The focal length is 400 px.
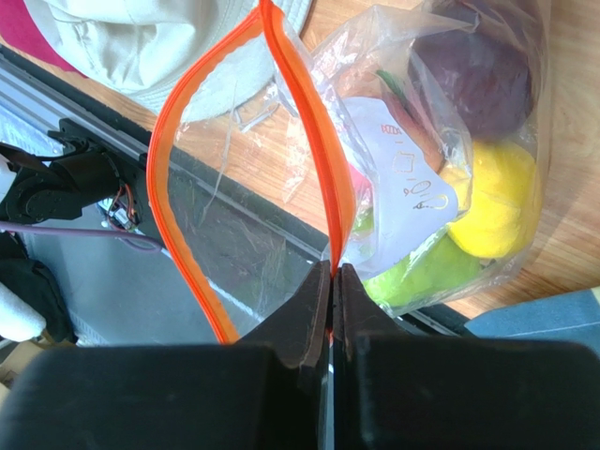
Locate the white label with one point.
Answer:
(402, 173)

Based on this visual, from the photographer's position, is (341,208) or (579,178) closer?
(341,208)

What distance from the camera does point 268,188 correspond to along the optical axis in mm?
409

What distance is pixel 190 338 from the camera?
624 millimetres

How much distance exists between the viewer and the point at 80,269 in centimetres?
74.8

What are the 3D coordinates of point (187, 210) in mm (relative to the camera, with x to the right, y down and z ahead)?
(-133, -18, 494)

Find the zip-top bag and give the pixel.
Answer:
[363, 52]

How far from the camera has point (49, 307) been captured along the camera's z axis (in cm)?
84.3

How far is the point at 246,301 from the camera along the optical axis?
0.501m

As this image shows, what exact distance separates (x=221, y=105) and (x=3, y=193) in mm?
231

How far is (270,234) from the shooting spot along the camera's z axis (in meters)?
0.435

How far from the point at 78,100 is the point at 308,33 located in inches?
15.20

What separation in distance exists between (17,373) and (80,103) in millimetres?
1027

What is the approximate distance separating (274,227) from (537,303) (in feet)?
0.848

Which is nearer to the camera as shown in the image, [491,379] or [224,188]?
[491,379]

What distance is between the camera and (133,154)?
50.8 centimetres

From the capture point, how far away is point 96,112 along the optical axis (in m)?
0.545

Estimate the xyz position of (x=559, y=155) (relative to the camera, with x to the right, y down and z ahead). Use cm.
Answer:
(16.8, -4.5, 24.7)

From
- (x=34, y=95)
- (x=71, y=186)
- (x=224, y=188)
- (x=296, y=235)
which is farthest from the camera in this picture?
(x=34, y=95)
